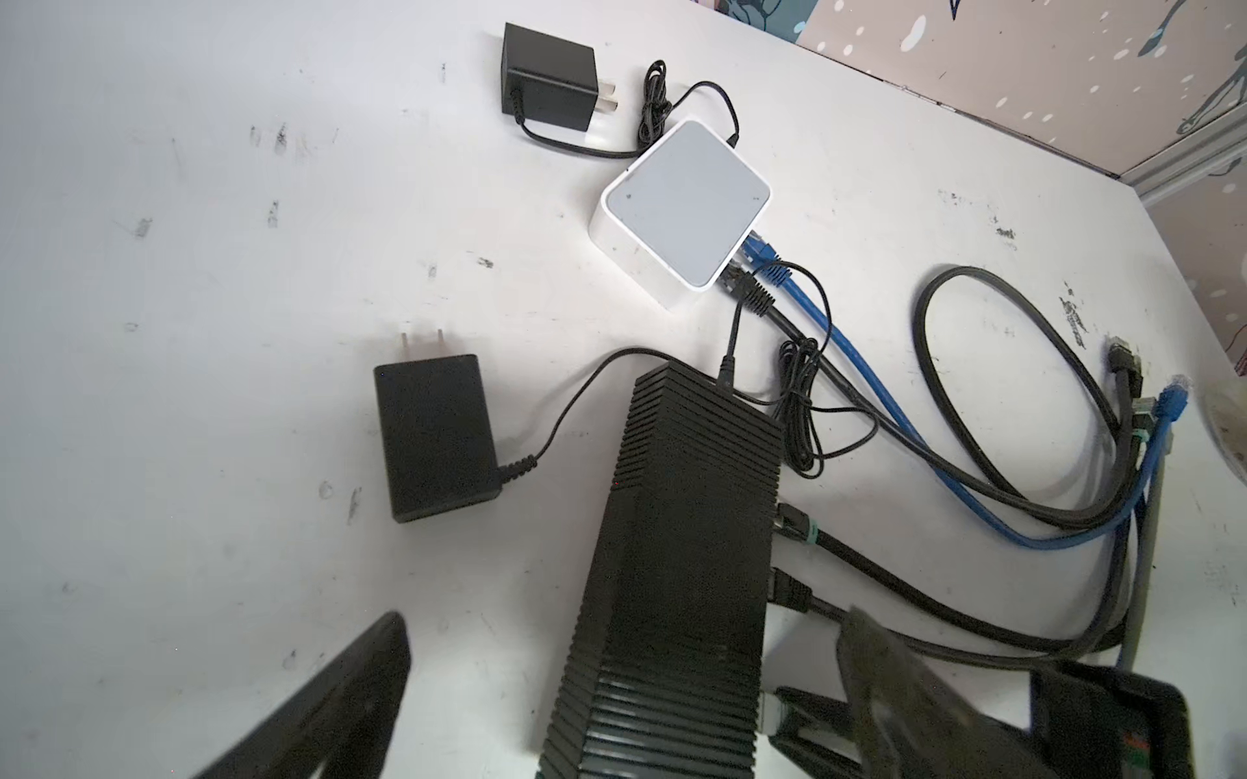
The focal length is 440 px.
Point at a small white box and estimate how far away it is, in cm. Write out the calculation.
Pixel: (677, 212)
Edge pixels: (629, 165), (730, 257)
Span in the image = √((730 − 629)² + (257 − 165)²) = 137 px
Real span ≈ 6.9 cm
Depth = focal length × real span ÷ span in the image = 440 × 6.9 ÷ 137 = 22.2 cm
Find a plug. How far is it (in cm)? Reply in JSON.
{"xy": [552, 85], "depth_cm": 22.8}
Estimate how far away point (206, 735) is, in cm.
12.4
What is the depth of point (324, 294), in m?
0.176
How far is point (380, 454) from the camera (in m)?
0.163
